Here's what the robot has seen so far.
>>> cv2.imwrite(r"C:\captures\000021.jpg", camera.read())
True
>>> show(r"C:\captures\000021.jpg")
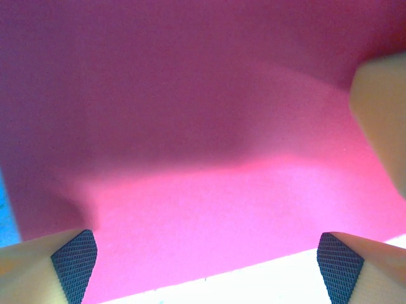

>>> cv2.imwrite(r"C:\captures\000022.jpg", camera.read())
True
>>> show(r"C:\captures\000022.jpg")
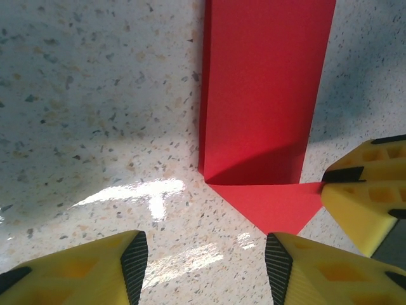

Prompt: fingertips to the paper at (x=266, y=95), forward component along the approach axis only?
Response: 0.077 meters

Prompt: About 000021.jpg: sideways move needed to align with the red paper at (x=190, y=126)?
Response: 0.006 meters left

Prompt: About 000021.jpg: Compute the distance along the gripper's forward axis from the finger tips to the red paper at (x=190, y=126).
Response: 0.023 meters

